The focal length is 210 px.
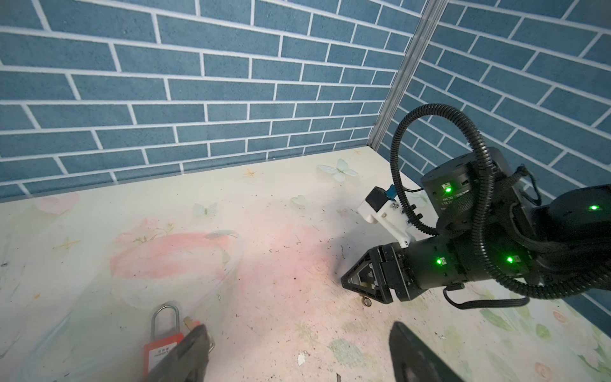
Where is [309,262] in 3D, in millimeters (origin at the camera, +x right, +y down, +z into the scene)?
(22, 90, 380)

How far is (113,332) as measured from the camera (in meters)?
0.26

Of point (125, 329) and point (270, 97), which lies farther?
point (270, 97)

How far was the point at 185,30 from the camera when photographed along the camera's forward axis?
349 mm

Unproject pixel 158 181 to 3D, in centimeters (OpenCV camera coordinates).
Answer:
(-28.4, -5.1, 43.8)

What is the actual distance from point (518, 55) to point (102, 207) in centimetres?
87.7

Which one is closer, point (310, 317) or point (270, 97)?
point (310, 317)

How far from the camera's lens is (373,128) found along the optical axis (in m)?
0.77

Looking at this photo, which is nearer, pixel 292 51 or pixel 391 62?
pixel 292 51

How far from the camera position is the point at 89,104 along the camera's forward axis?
347mm

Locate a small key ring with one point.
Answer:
(366, 301)

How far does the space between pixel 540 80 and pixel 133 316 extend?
2.708 ft

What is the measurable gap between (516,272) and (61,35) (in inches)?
23.50

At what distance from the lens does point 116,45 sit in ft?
1.05

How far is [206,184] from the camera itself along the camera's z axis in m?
0.46

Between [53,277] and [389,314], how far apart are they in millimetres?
485

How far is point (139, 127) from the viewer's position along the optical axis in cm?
40.3

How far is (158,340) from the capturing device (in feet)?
0.85
